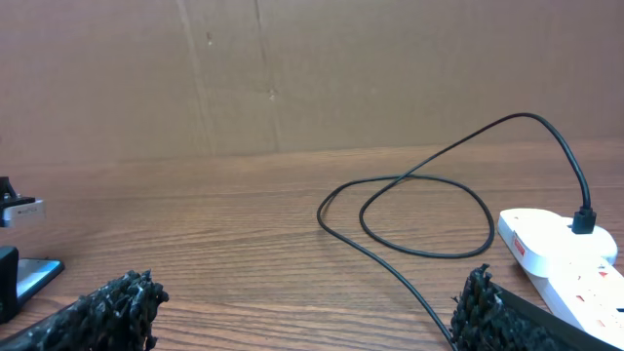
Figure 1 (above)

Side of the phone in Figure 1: left.
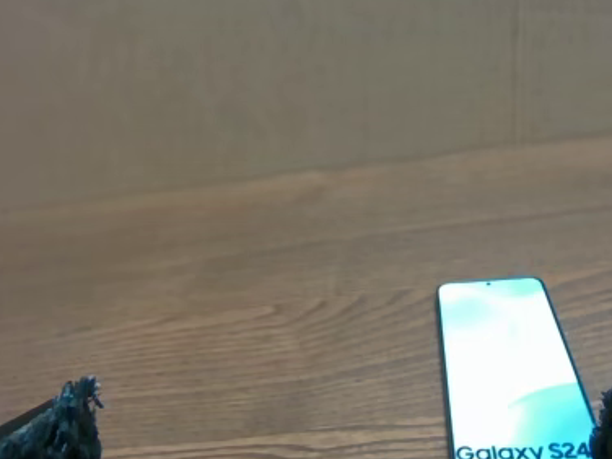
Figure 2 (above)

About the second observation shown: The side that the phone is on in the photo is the right.
